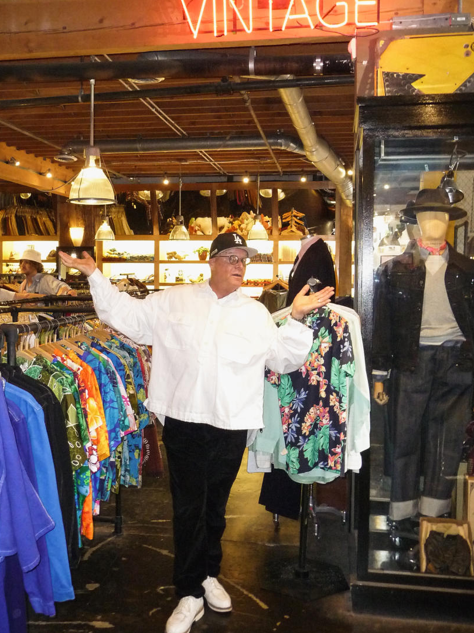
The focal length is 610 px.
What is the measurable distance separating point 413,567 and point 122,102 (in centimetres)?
563

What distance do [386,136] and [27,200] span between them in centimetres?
1085

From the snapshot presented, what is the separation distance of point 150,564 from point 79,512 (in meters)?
0.81

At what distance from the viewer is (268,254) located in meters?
11.8

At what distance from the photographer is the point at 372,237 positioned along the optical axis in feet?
10.1

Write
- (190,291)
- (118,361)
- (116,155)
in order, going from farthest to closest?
(116,155)
(118,361)
(190,291)

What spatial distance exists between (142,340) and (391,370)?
51.5 inches

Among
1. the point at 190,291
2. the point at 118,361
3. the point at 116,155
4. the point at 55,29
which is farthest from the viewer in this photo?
the point at 116,155

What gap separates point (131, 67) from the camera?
425 centimetres

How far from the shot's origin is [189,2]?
390cm

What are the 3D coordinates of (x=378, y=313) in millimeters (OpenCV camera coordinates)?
(718, -16, 3143)

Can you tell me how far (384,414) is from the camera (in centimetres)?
332

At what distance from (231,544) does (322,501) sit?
34.3 inches

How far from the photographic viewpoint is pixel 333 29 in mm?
3764

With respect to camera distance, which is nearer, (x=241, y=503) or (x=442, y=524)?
(x=442, y=524)

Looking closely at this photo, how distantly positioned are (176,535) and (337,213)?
30.1 ft

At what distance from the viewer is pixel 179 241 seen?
12405 mm

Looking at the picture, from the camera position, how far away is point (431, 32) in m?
3.08

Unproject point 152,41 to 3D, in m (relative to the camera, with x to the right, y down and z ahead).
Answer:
(-0.56, -1.80, 3.97)

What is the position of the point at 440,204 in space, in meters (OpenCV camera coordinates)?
(1.06, -0.59, 3.22)

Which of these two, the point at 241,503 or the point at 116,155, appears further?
the point at 116,155

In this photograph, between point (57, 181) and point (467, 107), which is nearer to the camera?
point (467, 107)

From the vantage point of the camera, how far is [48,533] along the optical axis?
2.25m
